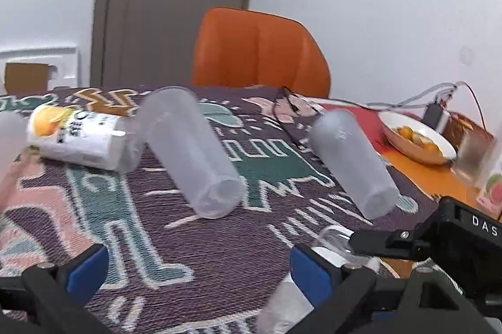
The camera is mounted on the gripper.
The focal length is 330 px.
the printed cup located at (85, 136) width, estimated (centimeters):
6
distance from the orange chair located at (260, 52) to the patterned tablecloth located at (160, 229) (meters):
0.79
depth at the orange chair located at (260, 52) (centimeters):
94
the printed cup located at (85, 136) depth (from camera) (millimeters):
328
